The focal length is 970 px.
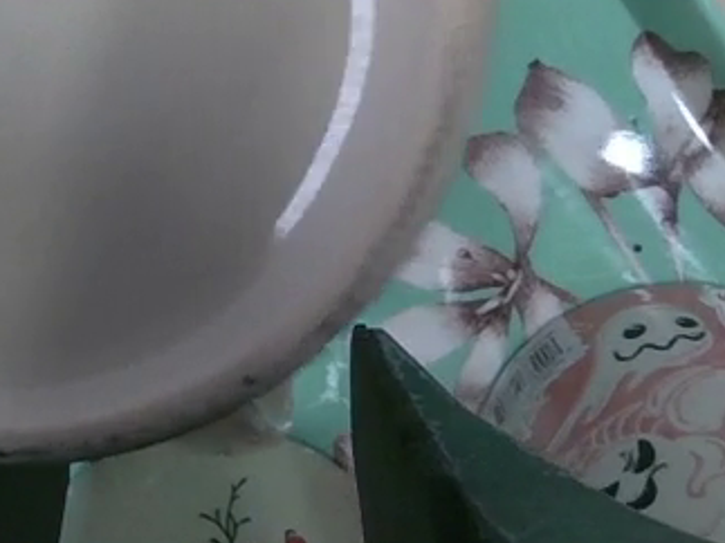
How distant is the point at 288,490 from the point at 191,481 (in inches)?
0.83

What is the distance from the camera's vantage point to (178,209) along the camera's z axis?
0.071 meters

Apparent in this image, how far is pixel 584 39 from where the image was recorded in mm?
196

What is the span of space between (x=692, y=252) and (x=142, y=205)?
0.166m

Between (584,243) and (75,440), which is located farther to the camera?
(584,243)

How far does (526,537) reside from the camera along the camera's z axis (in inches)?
2.97

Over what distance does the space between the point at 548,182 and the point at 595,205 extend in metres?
0.011

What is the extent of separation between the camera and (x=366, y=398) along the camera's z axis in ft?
0.419

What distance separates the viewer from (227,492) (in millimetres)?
209

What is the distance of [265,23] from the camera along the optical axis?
6.8cm

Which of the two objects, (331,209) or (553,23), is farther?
(553,23)

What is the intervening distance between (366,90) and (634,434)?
12.2 cm

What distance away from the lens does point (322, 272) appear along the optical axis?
0.236ft

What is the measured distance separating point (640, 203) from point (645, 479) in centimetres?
6.7

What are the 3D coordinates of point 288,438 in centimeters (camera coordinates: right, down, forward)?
(-1.8, 3.9, 23.0)

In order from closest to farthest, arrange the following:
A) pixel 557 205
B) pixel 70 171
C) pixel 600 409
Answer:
pixel 70 171, pixel 600 409, pixel 557 205

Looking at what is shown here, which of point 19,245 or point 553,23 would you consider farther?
point 553,23

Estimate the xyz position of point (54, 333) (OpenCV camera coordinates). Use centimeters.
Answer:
(-2.4, 0.5, 7.3)

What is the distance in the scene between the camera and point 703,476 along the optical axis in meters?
0.158

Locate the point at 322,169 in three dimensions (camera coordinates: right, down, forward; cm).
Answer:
(-0.3, -0.7, 7.0)

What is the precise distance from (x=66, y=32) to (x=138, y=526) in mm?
151

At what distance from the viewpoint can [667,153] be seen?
205 mm

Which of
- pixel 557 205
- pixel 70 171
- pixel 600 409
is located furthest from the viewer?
pixel 557 205
